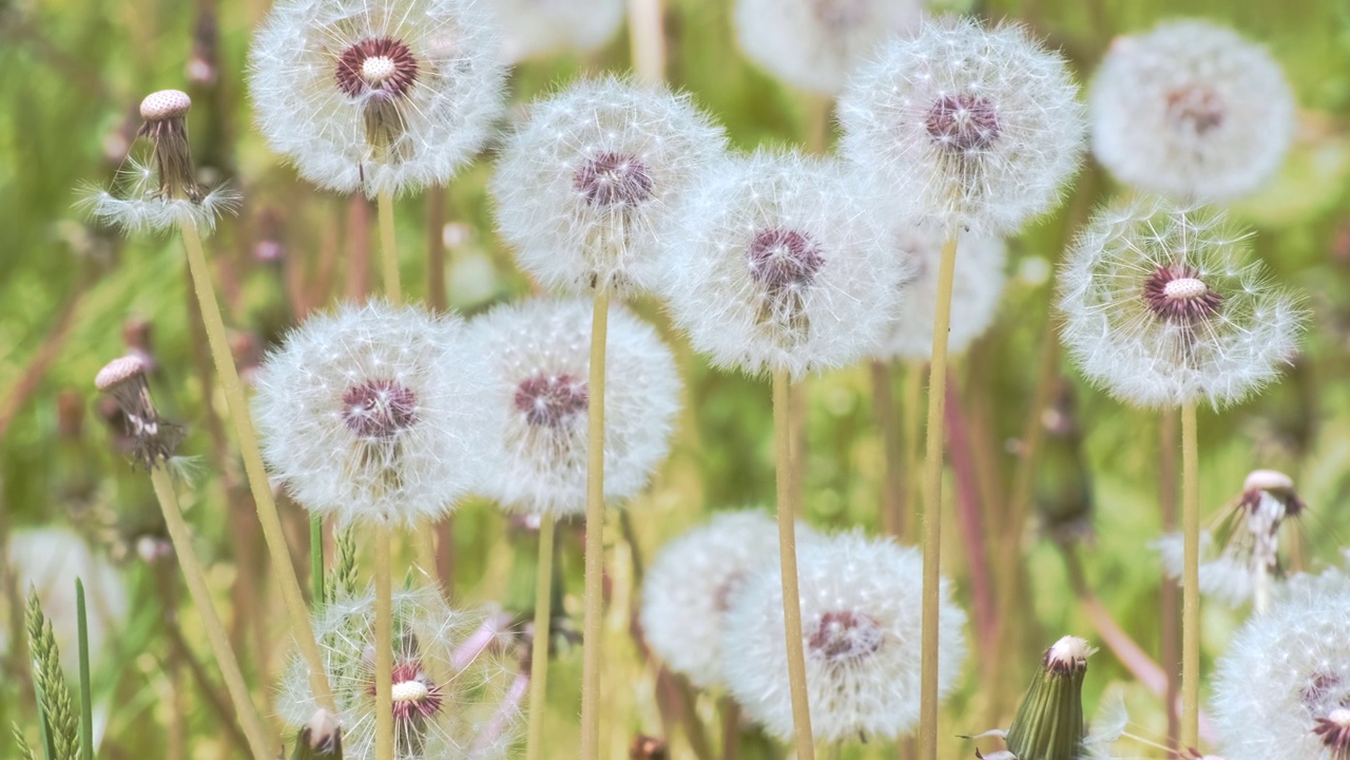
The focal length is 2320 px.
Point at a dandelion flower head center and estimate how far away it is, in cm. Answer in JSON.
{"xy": [1180, 295], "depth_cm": 42.0}
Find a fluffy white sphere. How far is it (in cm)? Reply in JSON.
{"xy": [780, 265], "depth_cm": 43.1}
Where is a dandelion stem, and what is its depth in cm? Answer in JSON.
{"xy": [256, 470], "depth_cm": 40.8}
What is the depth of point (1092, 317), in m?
0.435
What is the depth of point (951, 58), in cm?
43.9
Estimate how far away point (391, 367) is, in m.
0.424
